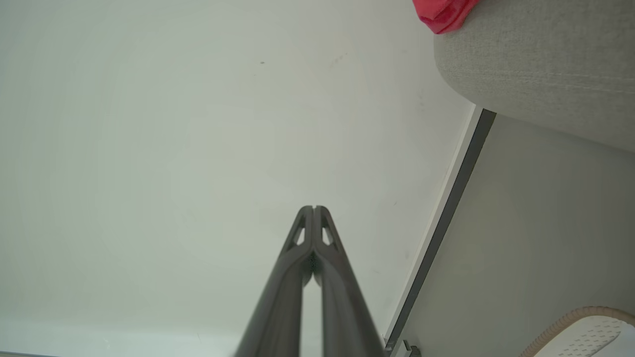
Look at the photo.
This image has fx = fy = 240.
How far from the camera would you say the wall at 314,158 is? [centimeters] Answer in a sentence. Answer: Relative to the camera, the wall at 314,158 sits at a depth of 64.9 centimeters.
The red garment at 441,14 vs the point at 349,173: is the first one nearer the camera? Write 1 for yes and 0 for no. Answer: 1
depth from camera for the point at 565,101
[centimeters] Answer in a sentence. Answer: The range from the camera to the point at 565,101 is 17.8 centimeters.
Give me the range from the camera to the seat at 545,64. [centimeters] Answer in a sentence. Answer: Relative to the camera, the seat at 545,64 sits at a depth of 17.4 centimeters.
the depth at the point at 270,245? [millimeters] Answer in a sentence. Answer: The point at 270,245 appears at a camera distance of 781 millimeters.
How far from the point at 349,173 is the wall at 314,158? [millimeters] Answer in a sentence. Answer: Going straight from the wall at 314,158 to the point at 349,173 covers 107 millimeters.
